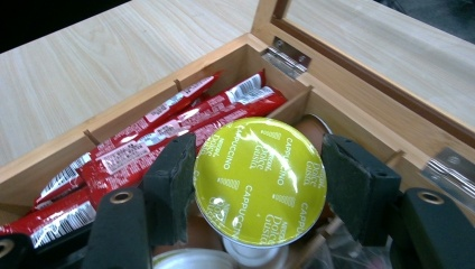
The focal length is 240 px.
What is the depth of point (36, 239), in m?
0.123
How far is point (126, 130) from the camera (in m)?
0.164
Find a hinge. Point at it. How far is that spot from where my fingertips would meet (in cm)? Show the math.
Where the fingertips would meet: at (256, 148), depth ≈ 11.2 cm
Hinge: at (281, 54), depth ≈ 19.3 cm
Forward = object depth - fingertip depth = 19.3 - 11.2 = 8.1 cm
Right of the fingertips ≈ 2.7 cm
Down from the fingertips ≈ -7.0 cm
Straight-line distance = √(forward² + right² + down²) = √(8.1² + 2.7² + (-7.0)²) = 11.0 cm
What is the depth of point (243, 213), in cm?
8.0
